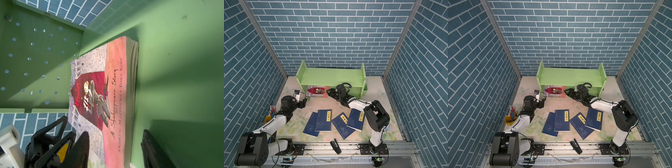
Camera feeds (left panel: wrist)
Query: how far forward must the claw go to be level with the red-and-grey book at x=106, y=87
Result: Around 6 centimeters forward.
